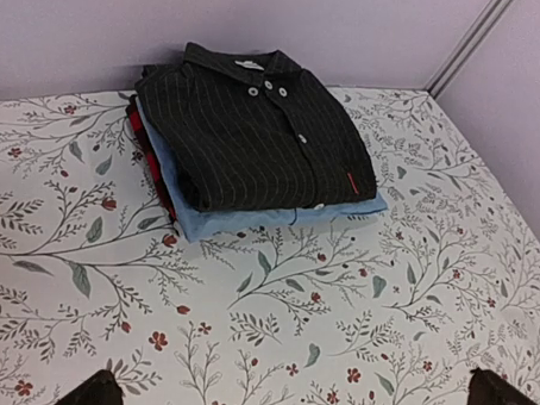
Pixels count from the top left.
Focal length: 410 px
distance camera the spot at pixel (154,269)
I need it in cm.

37.6 cm

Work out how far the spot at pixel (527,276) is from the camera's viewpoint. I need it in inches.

23.5 in

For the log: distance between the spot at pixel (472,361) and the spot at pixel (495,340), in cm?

6.7 cm

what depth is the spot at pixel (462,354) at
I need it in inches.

17.6 in

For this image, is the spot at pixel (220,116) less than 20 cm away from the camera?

no

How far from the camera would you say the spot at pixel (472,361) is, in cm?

44.7 cm

